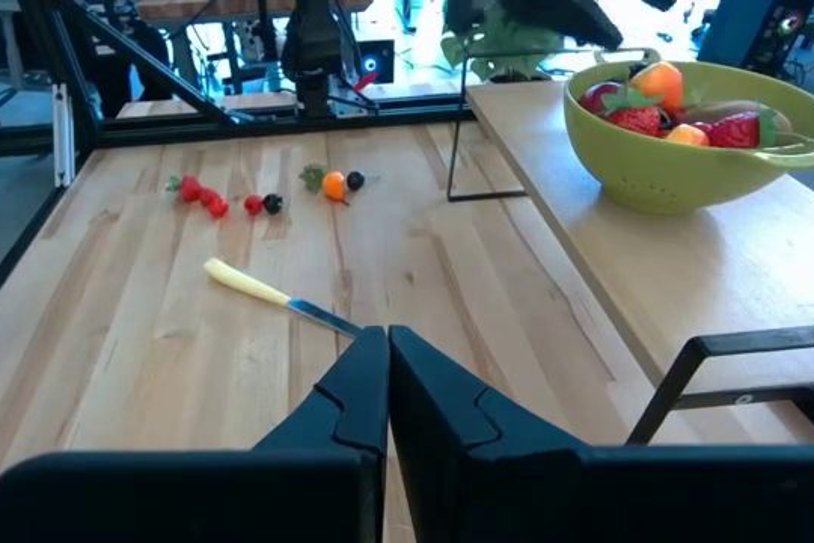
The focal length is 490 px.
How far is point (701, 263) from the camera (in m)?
0.30
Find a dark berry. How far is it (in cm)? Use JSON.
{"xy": [272, 201], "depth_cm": 61.2}
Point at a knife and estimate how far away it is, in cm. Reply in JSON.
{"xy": [235, 279], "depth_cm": 51.0}
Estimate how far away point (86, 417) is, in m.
0.40
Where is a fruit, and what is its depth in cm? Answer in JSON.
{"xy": [657, 82], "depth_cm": 32.1}
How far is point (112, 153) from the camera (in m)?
0.76
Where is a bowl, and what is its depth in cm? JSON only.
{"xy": [668, 178], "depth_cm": 28.8}
